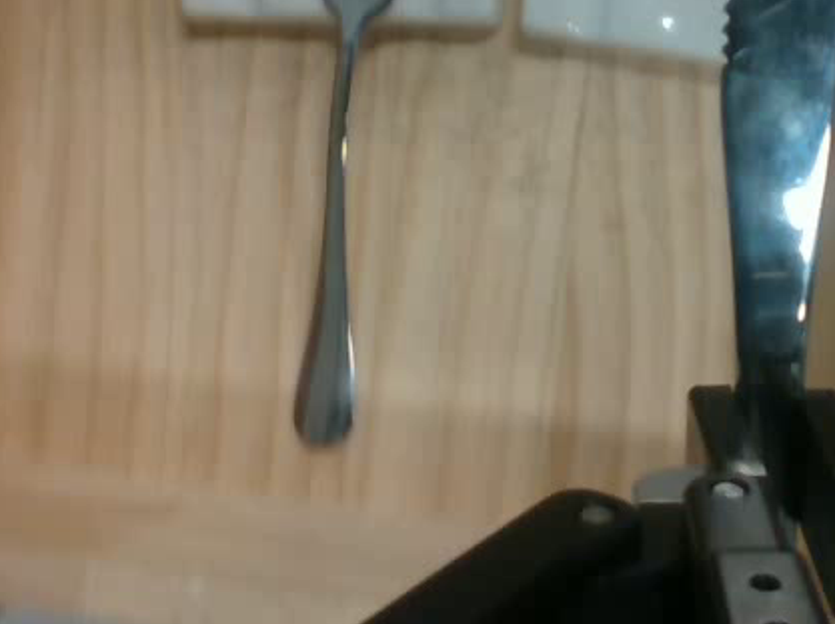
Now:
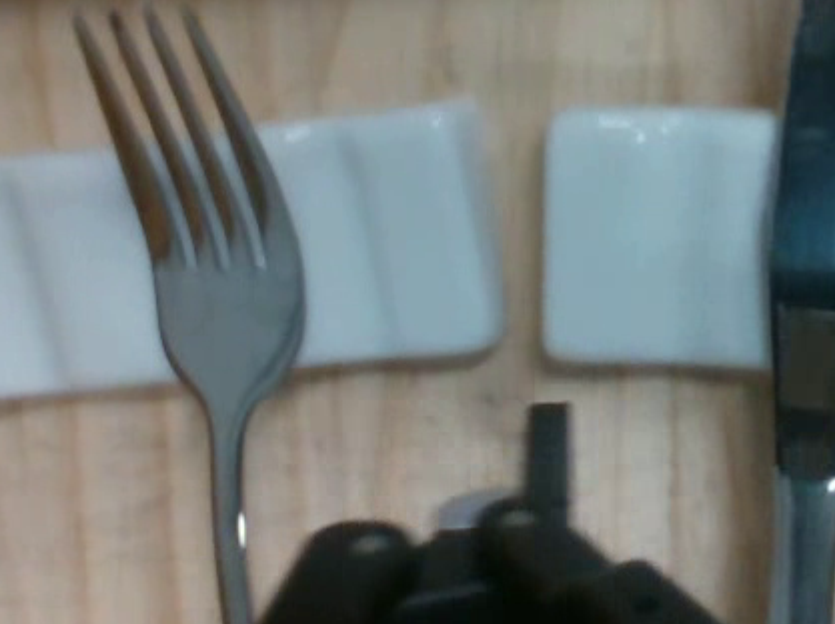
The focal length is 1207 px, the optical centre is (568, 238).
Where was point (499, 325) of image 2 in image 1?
[498, 14]
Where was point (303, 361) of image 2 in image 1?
[392, 16]
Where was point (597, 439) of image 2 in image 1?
[544, 91]
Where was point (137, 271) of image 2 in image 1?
out of view
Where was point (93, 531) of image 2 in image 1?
[251, 112]
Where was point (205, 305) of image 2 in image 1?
out of view
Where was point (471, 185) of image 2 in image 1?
out of view
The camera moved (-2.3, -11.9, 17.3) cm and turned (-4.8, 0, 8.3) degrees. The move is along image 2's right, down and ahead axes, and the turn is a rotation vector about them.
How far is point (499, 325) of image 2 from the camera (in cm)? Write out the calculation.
Same point in image 1: (498, 14)
Lens distortion: small
Without the rotation = (498, 14) rotated by (4.8, 0, -8.3) degrees = (457, -79)
Shift in y = -79 - 325 = -404 px
Pixels from centre = -79 - 238 = -317 px
Depth = (focal length * move down - pixels from centre * move ahead) / shift = (1207 * (-11.9) - (-317) * 17.3) / (-404) = (-14363.3 - (-5484.1)) / (-404) = -8879.2 / (-404) = 22.0 cm
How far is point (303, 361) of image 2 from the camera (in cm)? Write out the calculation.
Same point in image 1: (392, 16)
Lens distortion: small
Without the rotation = (392, 16) rotated by (4.8, 0, -8.3) degrees = (351, -62)
Shift in y = -62 - 361 = -423 px
Pixels from centre = -62 - 238 = -300 px
Depth = (focal length * move down - pixels from centre * move ahead) / shift = (1207 * (-11.9) - (-300) * 17.3) / (-423) = (-14363.3 - (-5190)) / (-423) = -9173.3 / (-423) = 21.7 cm
